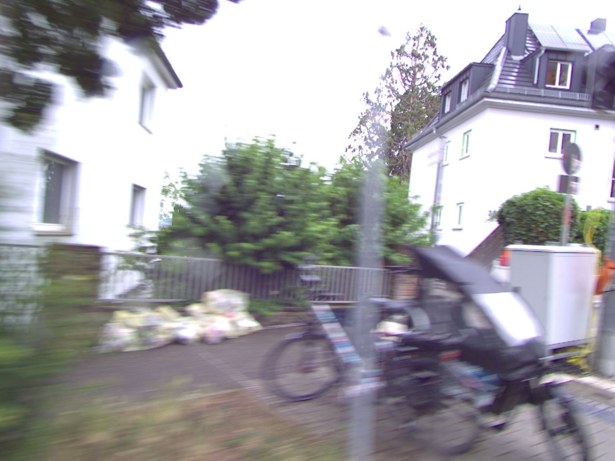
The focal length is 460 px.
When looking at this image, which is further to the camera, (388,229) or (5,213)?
(388,229)

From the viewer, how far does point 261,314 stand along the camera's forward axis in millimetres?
6780

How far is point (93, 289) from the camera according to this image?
2.28 metres

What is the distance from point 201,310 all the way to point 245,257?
3.65ft

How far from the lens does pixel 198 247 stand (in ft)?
22.7

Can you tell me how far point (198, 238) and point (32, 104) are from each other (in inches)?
120

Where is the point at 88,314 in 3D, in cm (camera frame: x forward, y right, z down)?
(529, -264, 97)

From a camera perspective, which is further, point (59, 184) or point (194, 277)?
point (59, 184)

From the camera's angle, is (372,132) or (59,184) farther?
(59,184)

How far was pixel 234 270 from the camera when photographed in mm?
6743

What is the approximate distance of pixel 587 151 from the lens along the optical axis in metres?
19.0

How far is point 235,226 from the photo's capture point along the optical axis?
6.71 m

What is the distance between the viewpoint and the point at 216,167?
7.36 meters

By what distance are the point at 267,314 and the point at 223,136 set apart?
117 inches

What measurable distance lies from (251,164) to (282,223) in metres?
1.12

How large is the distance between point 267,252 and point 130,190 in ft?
28.1

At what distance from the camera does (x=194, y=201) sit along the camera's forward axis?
22.5 ft

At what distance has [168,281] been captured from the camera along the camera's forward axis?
6.06m

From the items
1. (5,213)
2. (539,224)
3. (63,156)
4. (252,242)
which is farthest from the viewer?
(539,224)

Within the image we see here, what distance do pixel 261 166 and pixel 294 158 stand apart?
60 centimetres

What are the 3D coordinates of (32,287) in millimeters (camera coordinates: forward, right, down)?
(2045, -1290, 257)

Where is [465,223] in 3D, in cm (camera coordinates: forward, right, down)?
(1922, 640, -26)

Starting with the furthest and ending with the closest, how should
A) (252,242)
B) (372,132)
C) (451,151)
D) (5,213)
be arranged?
(451,151)
(252,242)
(372,132)
(5,213)
